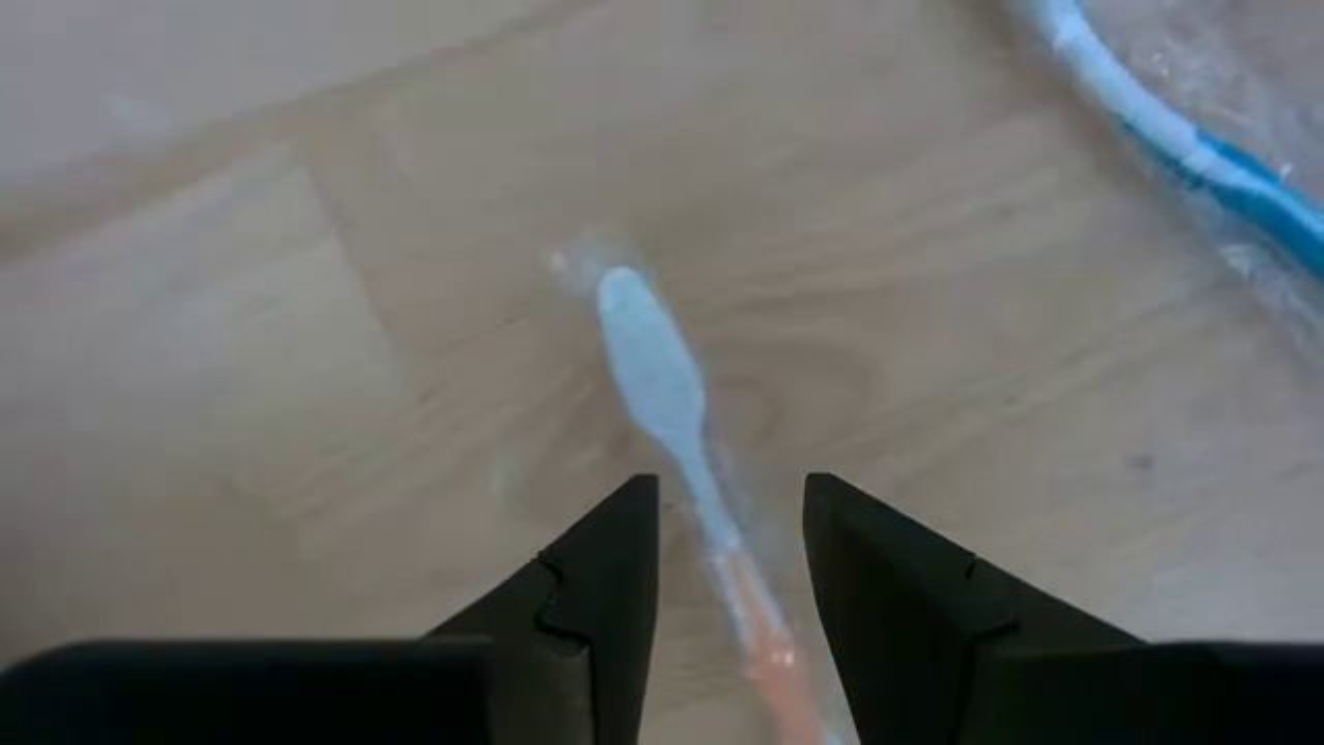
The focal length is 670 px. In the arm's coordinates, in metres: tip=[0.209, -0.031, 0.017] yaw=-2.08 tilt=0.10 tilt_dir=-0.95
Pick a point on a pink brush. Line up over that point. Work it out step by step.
Pink brush: at (673, 423)
Where the gripper would land: (710, 435)
Gap right in the image ≈ -0.007 m
Gap up in the image ≈ 0.003 m
Image right, in the arm's axes = (cos(yaw), sin(yaw)) = (cos(-2.08), sin(-2.08)) = (-0.487, -0.873)
Image up, in the arm's axes = (-sin(yaw), cos(yaw)) = (0.873, -0.487)
Move = gap right × image right + gap up × image up = -0.007 × (-0.487, -0.873) + 0.003 × (0.873, -0.487) = (0.006, 0.005) m
New position = tip + move = (0.209, -0.031) + (0.006, 0.005) = (0.215, -0.026) m
Length of the move = √(0.006² + 0.005²) = 0.008 m
Lined up before the move (within 0.02 m)? 0.008 < 0.02, so yes
